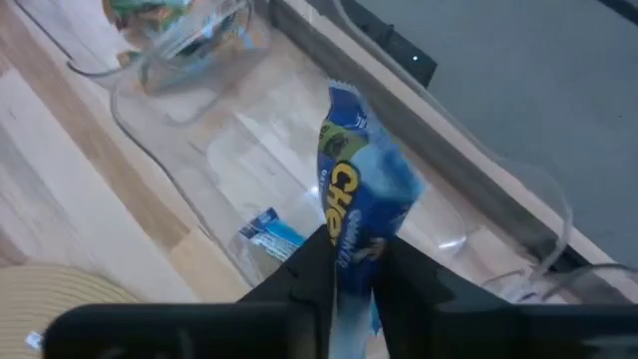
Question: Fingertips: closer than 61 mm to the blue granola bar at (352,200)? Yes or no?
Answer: yes

